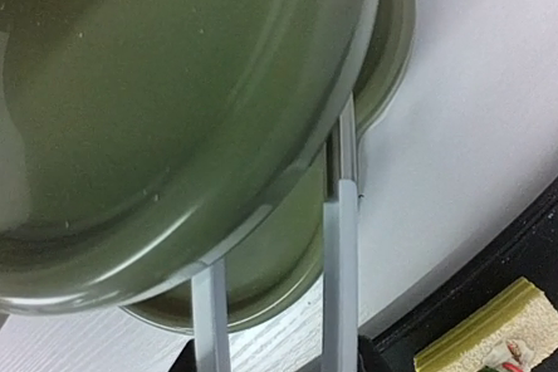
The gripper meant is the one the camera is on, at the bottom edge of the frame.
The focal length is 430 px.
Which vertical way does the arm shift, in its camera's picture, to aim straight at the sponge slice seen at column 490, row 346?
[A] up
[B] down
B
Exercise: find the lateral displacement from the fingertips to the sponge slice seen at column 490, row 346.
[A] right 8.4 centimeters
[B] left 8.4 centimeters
A
